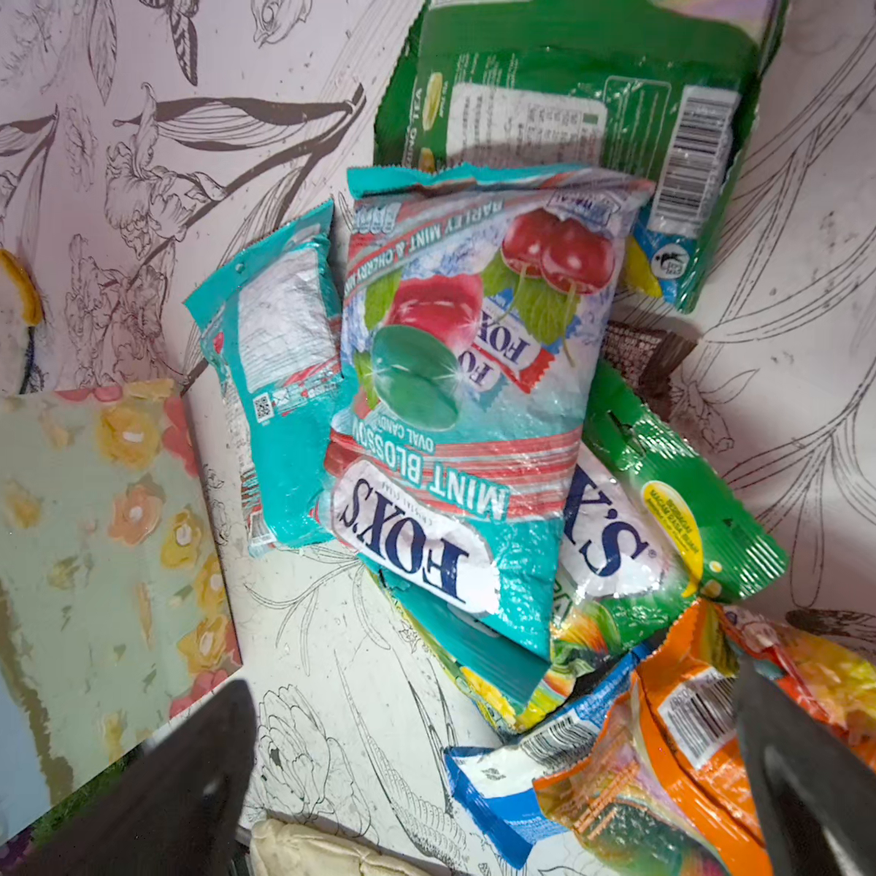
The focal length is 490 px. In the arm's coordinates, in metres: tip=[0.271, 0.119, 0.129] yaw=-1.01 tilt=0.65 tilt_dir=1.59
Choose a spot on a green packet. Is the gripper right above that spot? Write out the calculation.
Green packet: pixel (610, 83)
Going straight down, the gripper lands at: (623, 554)
Gap right in the image ≈ -0.010 m
Gap up in the image ≈ 0.137 m
Image right, in the arm's axes = (cos(yaw), sin(yaw)) = (cos(-1.01), sin(-1.01)) = (0.532, -0.847)
Image up, in the arm's axes = (-sin(yaw), cos(yaw)) = (0.847, 0.532)
Move = gap right × image right + gap up × image up = -0.010 × (0.532, -0.847) + 0.137 × (0.847, 0.532) = (0.111, 0.081) m
New position = tip + move = (0.271, 0.119) + (0.111, 0.081) = (0.382, 0.200) m
Distance to move = √(0.111² + 0.081²) = 0.137 m
Lined up (within 0.02 m)? 0.137 ≥ 0.02, so no
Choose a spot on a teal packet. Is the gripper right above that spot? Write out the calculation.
Teal packet: pixel (265, 308)
Going straight down, the gripper lands at: (623, 554)
Gap right in the image ≈ -0.190 m
Gap up in the image ≈ 0.081 m
Image right, in the arm's axes = (cos(yaw), sin(yaw)) = (cos(-1.01), sin(-1.01)) = (0.532, -0.847)
Image up, in the arm's axes = (-sin(yaw), cos(yaw)) = (0.847, 0.532)
Move = gap right × image right + gap up × image up = -0.190 × (0.532, -0.847) + 0.081 × (0.847, 0.532) = (-0.032, 0.204) m
New position = tip + move = (0.271, 0.119) + (-0.032, 0.204) = (0.239, 0.323) m
Distance to move = √((-0.032)² + 0.204²) = 0.206 m
Lined up (within 0.02 m)? 0.206 ≥ 0.02, so no
